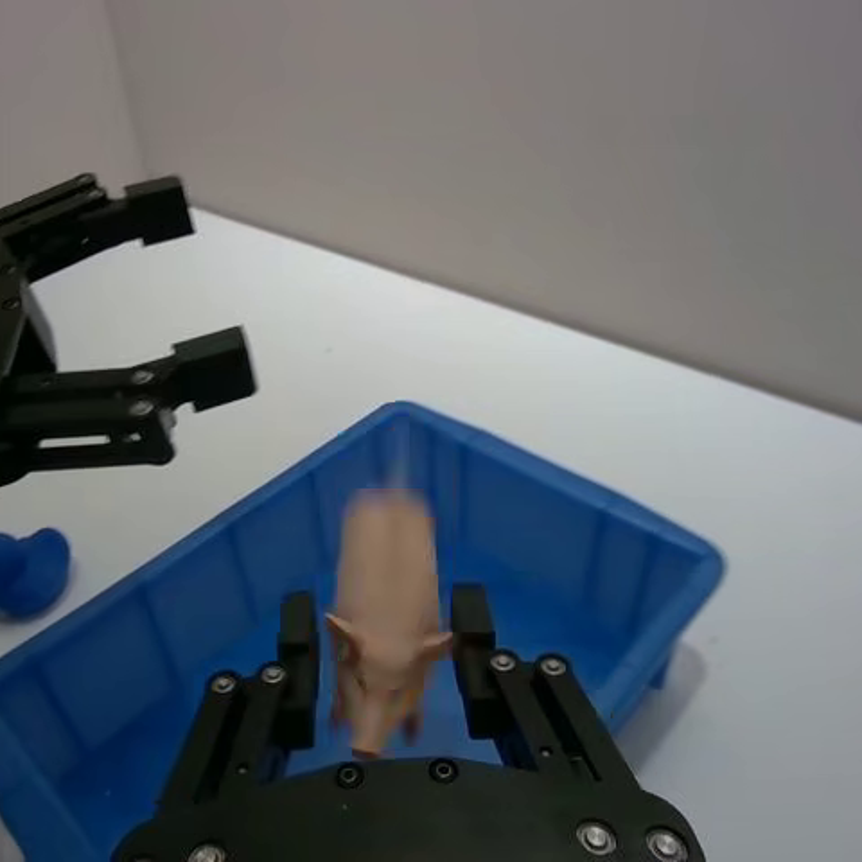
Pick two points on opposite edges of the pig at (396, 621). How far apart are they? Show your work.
Real span ≈ 2.6 cm
Edge pixels: (329, 626), (440, 618)
Span in pixels = √((440 - 329)² + (626 - 618)²) = 111 px
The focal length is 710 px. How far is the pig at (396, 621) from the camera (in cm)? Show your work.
Depth = focal length × real span / span in pixels = 710 × 2.6 / 111 = 16.6 cm
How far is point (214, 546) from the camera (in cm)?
30.5
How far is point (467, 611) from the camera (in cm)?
16.0
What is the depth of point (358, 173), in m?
0.634
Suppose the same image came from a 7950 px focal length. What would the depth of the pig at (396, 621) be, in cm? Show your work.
Depth = focal length × real span / span in pixels = 7950 × 2.6 / 111 = 186.2 cm
